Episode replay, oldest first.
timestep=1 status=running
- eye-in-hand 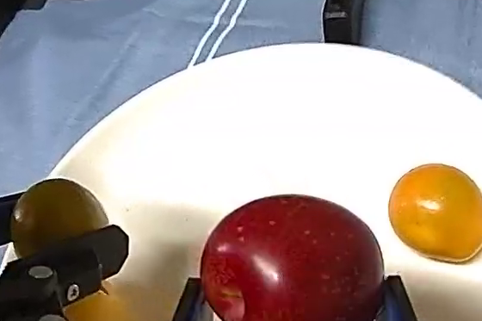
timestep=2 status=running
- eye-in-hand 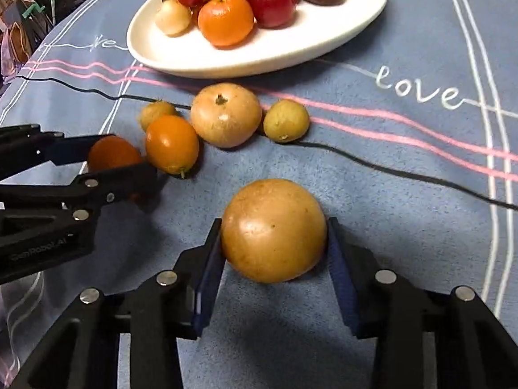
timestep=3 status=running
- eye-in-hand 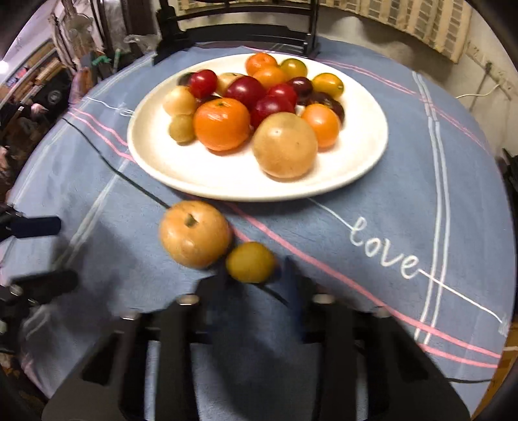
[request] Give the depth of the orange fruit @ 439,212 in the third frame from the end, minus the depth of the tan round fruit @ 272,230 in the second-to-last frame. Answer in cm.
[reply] 9.6
